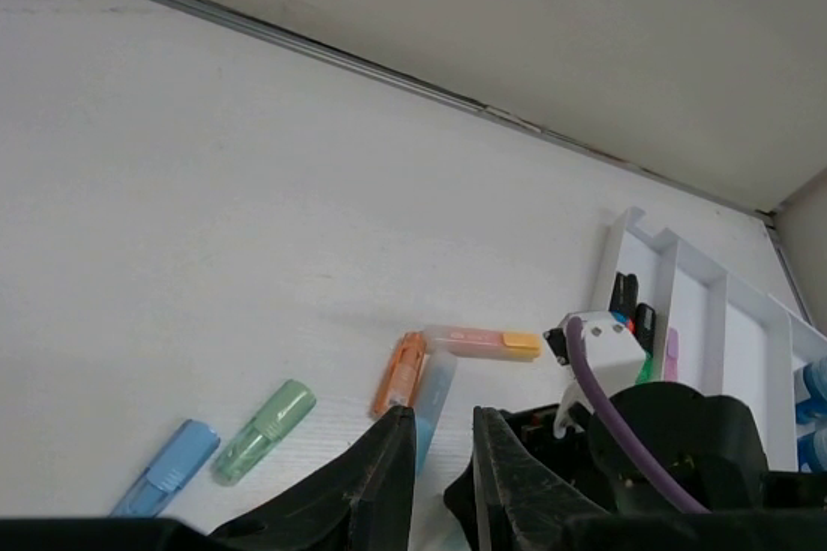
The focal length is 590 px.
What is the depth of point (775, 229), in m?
0.970
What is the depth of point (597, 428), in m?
0.275
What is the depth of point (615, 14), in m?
0.632
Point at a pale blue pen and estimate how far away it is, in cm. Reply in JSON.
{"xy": [439, 369], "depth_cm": 49.1}
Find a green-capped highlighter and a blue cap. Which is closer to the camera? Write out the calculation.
Green-capped highlighter: pixel (289, 405), depth ~ 41.2 cm
Blue cap: pixel (194, 443), depth ~ 37.0 cm
Depths: 37.0 < 41.2
Closer: blue cap
